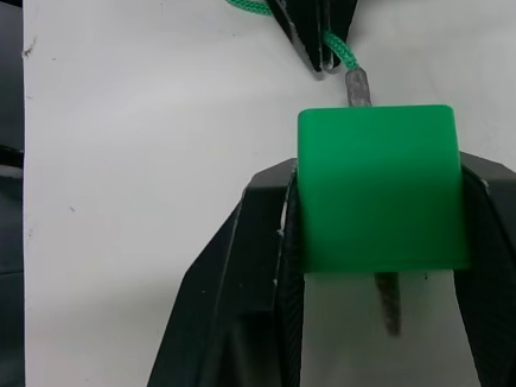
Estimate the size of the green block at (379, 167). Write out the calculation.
Physical span ≈ 2.8 cm
Endpoints: (377, 107), (385, 271)
Span in the image = sqrt((385 - 377)^2 + (271 - 107)^2) = 164 px
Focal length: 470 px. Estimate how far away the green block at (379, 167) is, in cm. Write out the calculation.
Distance from the camera = focal length * physical span / span in the image = 470 * 2.8 / 164 = 8.0 cm
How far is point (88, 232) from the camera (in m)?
0.103
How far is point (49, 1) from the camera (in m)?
0.123
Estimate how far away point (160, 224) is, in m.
0.103
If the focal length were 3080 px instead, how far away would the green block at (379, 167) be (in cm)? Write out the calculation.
Distance from the camera = focal length * physical span / span in the image = 3080 * 2.8 / 164 = 52.6 cm
